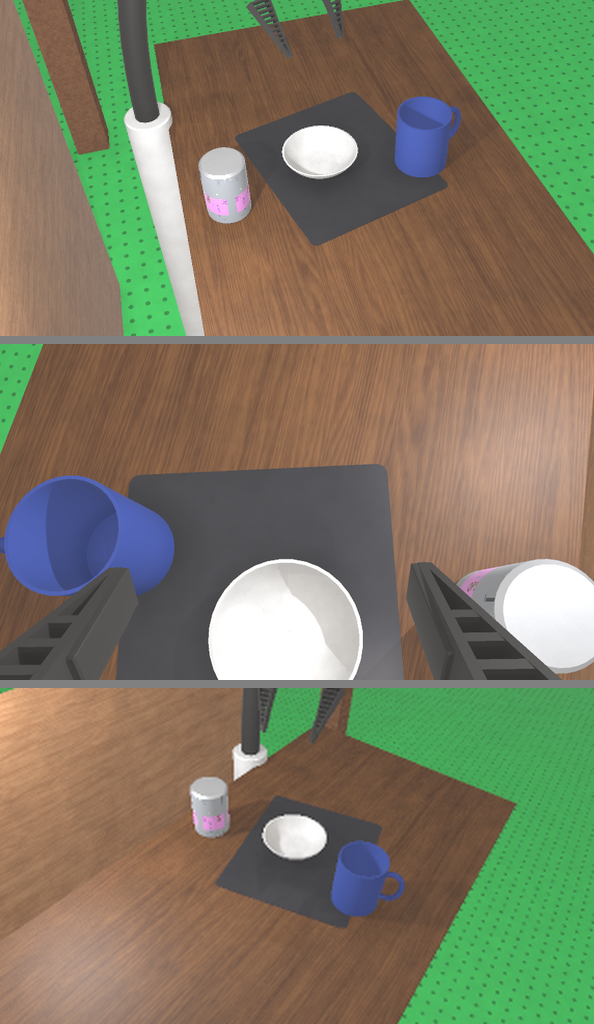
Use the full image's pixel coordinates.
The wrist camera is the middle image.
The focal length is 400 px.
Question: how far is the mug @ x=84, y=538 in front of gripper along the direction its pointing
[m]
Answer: Roughly 0.239 m ahead of the tips.

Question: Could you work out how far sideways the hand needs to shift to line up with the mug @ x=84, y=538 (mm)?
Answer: 202 mm to the left to line up with the mug @ x=84, y=538.

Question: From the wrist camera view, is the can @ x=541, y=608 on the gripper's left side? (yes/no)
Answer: no

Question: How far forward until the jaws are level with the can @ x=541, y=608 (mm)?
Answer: Approx. 109 mm.

